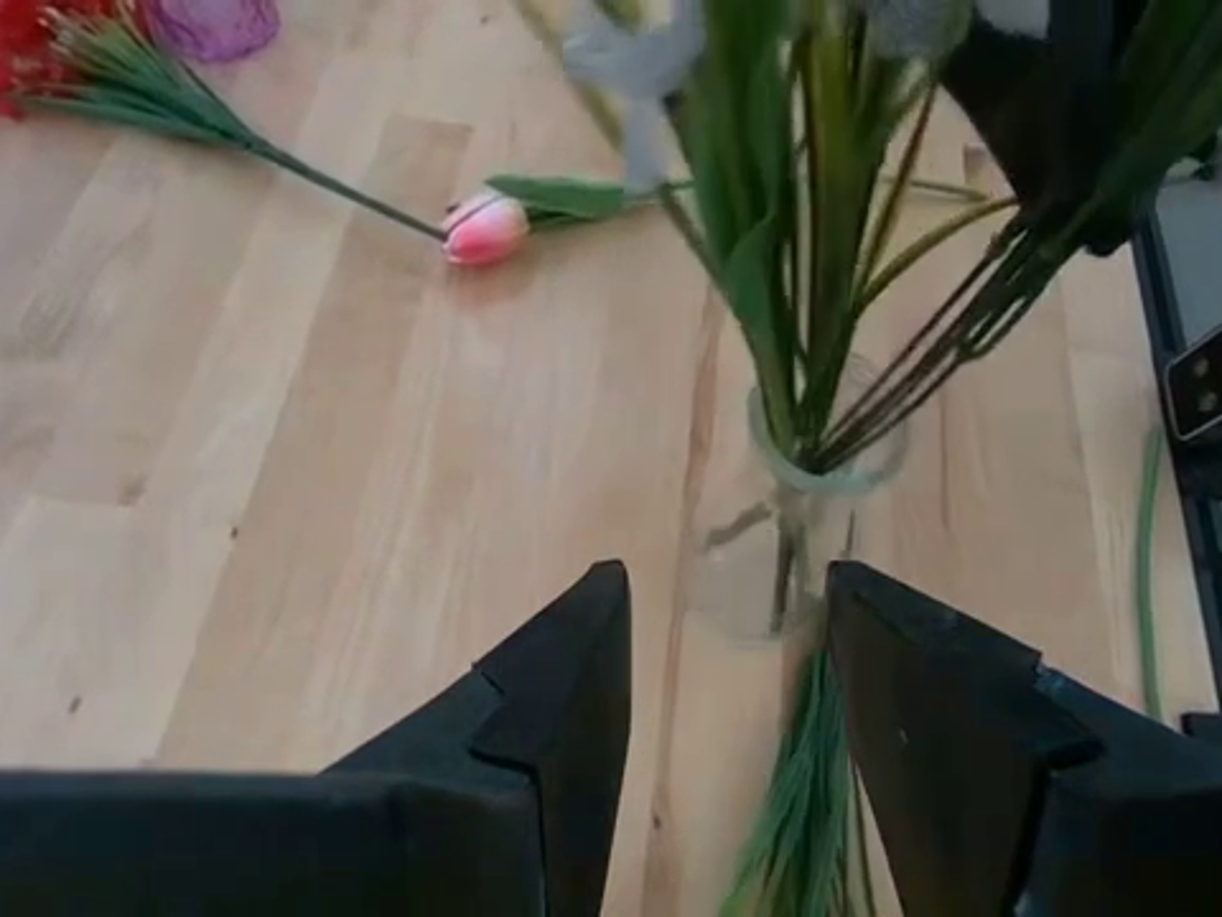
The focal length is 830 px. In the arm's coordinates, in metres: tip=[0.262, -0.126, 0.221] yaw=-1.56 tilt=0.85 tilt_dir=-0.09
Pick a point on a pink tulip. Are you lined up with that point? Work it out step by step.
Pink tulip: pixel (487, 225)
Going straight down, the gripper lands at: (612, 806)
Gap right in the picture ≈ -0.069 m
Gap up in the picture ≈ 0.260 m
Picture right, in the arm's axes = (cos(yaw), sin(yaw)) = (cos(-1.56), sin(-1.56)) = (0.011, -1.000)
Picture up, in the arm's axes = (-sin(yaw), cos(yaw)) = (1.000, 0.011)
Move = gap right * picture right + gap up * picture up = -0.069 * (0.011, -1.000) + 0.260 * (1.000, 0.011) = (0.259, 0.072) m
New position = tip + move = (0.262, -0.126) + (0.259, 0.072) = (0.521, -0.054) m
Length of the move = sqrt(0.259^2 + 0.072^2) = 0.269 m
Lined up (within 0.02 m)? 0.269 >= 0.02, so no
